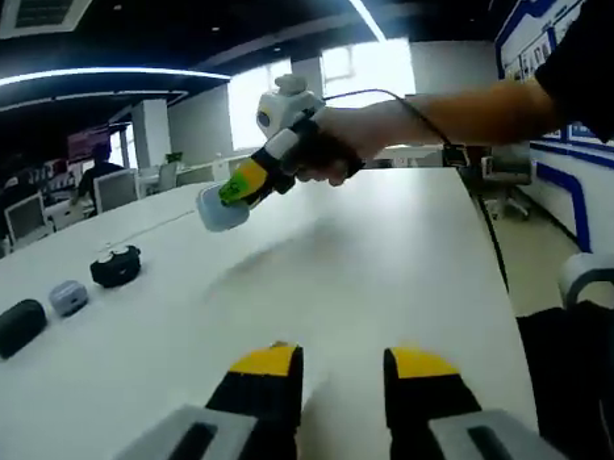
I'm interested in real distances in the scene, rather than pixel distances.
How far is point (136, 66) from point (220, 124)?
104.37 inches

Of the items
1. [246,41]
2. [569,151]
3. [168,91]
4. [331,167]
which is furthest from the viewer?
[168,91]

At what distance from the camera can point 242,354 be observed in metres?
0.159

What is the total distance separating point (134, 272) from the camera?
28.7cm

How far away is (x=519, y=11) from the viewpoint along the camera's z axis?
64.58 inches

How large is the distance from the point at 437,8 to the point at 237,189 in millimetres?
4442

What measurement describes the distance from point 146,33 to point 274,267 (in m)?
4.114

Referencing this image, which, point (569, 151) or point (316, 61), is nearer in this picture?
point (569, 151)

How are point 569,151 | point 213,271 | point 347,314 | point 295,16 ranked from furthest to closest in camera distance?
point 295,16 → point 569,151 → point 213,271 → point 347,314

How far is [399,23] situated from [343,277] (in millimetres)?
4873

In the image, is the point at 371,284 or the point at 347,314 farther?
the point at 371,284

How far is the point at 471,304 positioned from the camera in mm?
165

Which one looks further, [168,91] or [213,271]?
[168,91]

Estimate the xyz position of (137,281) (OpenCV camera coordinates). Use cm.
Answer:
(-19.7, 6.1, 27.3)

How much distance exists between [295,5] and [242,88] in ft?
9.153

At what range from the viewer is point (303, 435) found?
0.100m

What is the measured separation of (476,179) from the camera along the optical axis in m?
3.203

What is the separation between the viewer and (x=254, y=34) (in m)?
3.572

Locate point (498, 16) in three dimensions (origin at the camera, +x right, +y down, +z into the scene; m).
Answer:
(2.610, -3.050, 2.309)

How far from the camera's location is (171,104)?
20.076 feet

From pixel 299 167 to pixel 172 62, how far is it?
505.8 cm

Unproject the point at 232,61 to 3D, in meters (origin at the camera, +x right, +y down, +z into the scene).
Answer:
(-1.588, -3.284, 4.613)

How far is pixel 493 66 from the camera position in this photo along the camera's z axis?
3.242 meters
